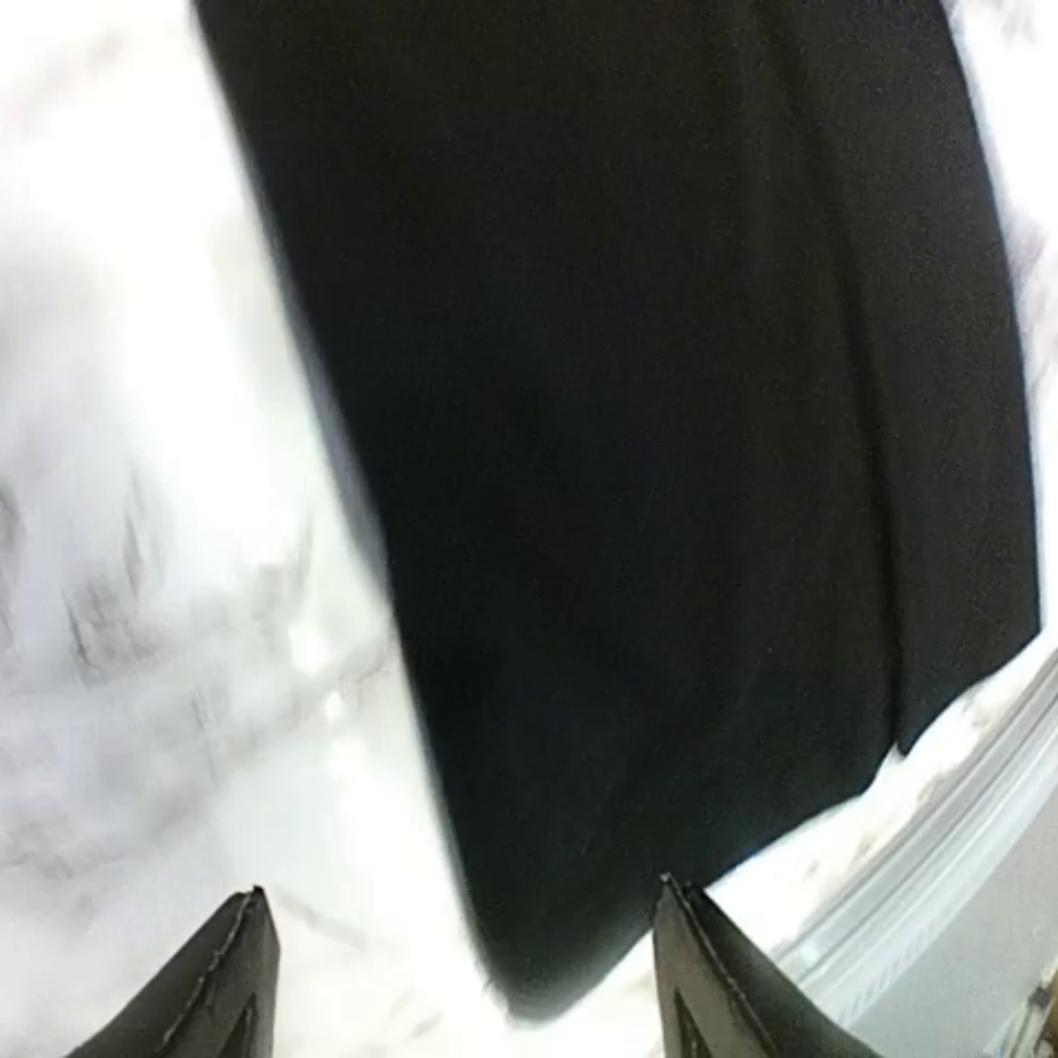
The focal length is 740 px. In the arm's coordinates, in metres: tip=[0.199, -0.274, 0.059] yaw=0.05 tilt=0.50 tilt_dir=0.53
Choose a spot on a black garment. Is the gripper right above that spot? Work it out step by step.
Black garment: at (649, 274)
Spot straight below the gripper: (340, 757)
Offset right in the image ≈ 0.073 m
Offset up in the image ≈ 0.096 m
Image right, in the arm's axes = (cos(yaw), sin(yaw)) = (cos(0.05), sin(0.05)) = (0.999, 0.050)
Image up, in the arm's axes = (-sin(yaw), cos(yaw)) = (-0.050, 0.999)
Move = offset right × image right + offset up × image up = 0.073 × (0.999, 0.050) + 0.096 × (-0.050, 0.999) = (0.068, 0.100) m
Goal = tip + move = (0.199, -0.274) + (0.068, 0.100) = (0.267, -0.174) m
Length of the move = √(0.068² + 0.100²) = 0.121 m
Lined up (within 0.02 m)? 0.121 ≥ 0.02, so no
